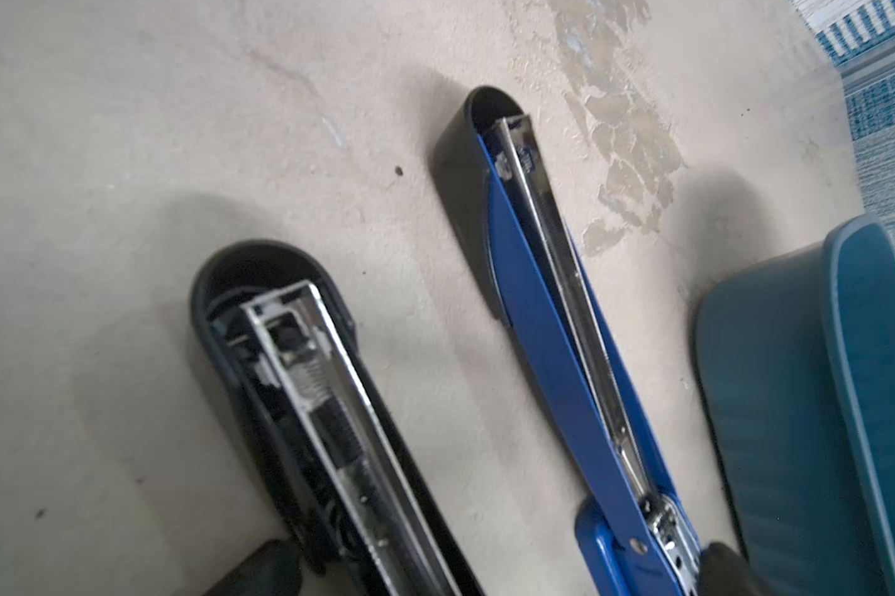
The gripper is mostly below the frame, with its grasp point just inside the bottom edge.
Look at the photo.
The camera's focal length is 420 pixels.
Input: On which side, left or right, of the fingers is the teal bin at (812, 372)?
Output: Right
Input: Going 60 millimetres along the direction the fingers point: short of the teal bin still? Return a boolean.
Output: True
